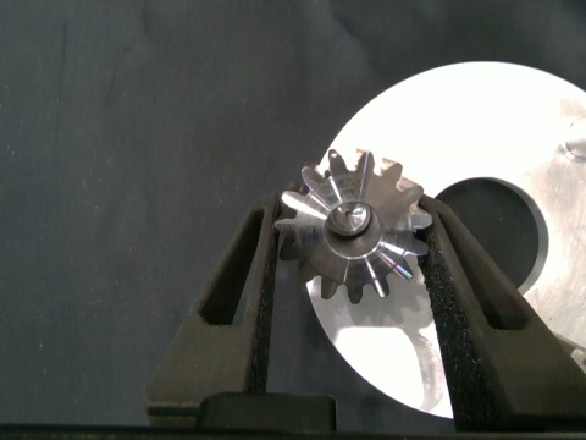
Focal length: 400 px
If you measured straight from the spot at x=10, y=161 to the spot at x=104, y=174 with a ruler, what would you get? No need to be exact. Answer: The distance from the spot at x=10, y=161 to the spot at x=104, y=174 is 4 centimetres.
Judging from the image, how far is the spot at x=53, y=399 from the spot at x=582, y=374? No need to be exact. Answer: As the crow flies, the spot at x=53, y=399 to the spot at x=582, y=374 is 19 centimetres.
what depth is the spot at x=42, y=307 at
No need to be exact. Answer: From the viewpoint of this photo, the spot at x=42, y=307 is 17 centimetres away.
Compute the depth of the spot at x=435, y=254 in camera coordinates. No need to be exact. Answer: From the lens, the spot at x=435, y=254 is about 10 centimetres away.
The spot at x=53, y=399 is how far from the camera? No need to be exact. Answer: In this image, the depth of the spot at x=53, y=399 is roughly 17 centimetres.
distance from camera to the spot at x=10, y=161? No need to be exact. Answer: The spot at x=10, y=161 lies at roughly 17 centimetres from the camera.
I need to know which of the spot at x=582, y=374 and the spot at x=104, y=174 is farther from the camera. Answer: Of the spot at x=582, y=374 and the spot at x=104, y=174, the more distant from the viewpoint is the spot at x=104, y=174.
